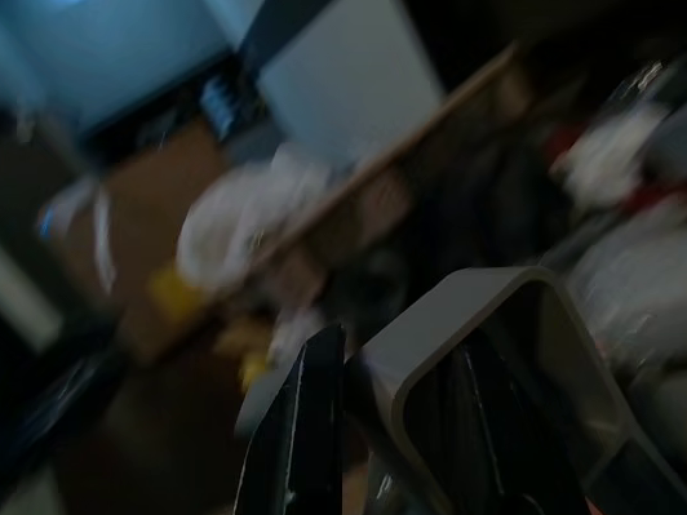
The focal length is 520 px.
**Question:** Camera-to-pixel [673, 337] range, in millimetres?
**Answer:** In this image, the depth of pixel [673, 337] is roughly 225 mm.

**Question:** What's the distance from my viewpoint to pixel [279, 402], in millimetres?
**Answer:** Pixel [279, 402] is at a depth of 83 mm.

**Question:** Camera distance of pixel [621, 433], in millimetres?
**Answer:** The depth of pixel [621, 433] is 104 mm.

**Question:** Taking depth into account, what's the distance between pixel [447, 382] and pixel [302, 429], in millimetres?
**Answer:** Straight-line distance, pixel [447, 382] to pixel [302, 429]: 30 mm.

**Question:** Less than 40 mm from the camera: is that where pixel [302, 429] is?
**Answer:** No.

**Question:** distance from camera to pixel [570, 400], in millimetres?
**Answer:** The depth of pixel [570, 400] is 108 mm.

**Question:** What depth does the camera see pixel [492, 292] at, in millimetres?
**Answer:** Measured from the camera, pixel [492, 292] is 96 mm away.

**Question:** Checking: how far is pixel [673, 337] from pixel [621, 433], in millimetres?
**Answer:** Straight-line distance, pixel [673, 337] to pixel [621, 433]: 150 mm.

